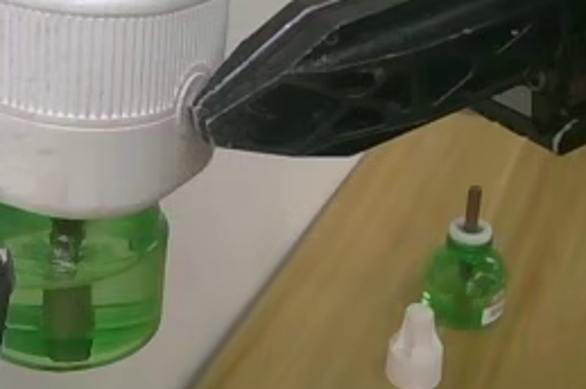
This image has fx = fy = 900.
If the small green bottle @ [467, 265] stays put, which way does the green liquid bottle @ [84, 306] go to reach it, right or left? right
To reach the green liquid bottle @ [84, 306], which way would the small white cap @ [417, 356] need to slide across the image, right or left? left
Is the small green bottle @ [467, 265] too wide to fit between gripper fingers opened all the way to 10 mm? yes
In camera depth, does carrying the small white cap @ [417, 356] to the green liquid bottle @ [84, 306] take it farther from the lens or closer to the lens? closer
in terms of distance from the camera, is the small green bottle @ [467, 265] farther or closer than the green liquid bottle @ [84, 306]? farther
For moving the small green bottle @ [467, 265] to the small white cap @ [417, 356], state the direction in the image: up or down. down
